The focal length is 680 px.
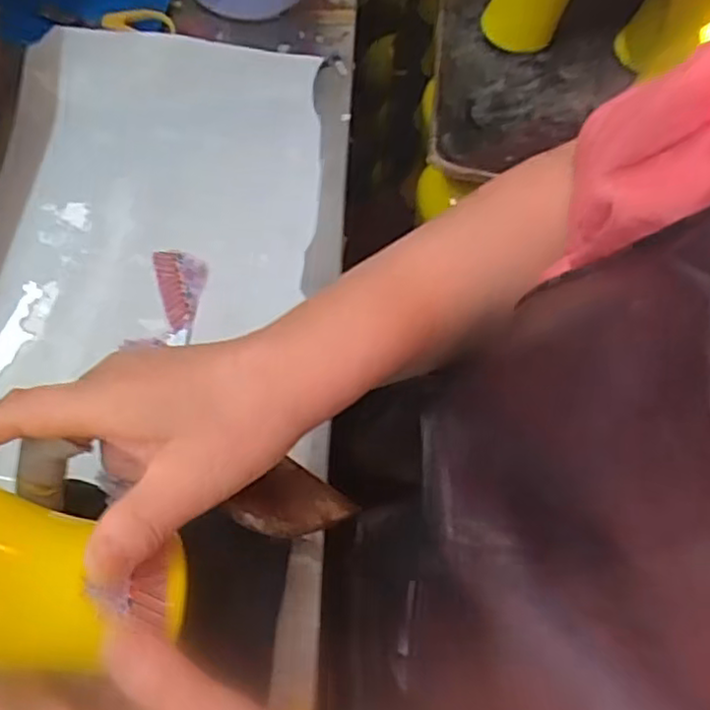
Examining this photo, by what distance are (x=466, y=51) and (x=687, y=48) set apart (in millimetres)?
204

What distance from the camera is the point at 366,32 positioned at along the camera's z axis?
118.7 centimetres

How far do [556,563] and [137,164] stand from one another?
396 mm

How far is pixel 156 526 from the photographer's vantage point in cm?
24.4

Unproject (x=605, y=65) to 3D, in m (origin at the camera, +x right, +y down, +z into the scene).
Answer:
(0.213, -0.259, 0.737)

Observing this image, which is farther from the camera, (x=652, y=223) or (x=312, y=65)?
(x=312, y=65)

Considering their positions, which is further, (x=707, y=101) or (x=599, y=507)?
(x=707, y=101)

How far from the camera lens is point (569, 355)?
26.9 cm

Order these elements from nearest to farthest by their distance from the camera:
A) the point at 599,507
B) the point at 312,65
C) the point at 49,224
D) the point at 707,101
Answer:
the point at 599,507 → the point at 707,101 → the point at 49,224 → the point at 312,65

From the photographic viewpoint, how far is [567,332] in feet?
0.90

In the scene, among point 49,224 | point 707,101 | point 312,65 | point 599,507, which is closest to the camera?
point 599,507

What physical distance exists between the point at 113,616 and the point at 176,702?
38mm

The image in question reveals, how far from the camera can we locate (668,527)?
0.22 meters

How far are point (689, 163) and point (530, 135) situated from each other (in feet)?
1.45

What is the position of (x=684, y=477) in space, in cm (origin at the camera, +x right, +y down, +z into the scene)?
(8.9, 3.7, 21.8)

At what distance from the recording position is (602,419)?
24.7cm

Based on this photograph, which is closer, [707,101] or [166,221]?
[707,101]

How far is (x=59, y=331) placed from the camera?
41.2cm

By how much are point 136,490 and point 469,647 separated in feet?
0.47

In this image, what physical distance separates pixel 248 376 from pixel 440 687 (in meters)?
0.15

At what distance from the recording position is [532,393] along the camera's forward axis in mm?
279

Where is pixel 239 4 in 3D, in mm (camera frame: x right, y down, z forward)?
(-104, -284, 590)

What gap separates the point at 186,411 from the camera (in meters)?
0.25
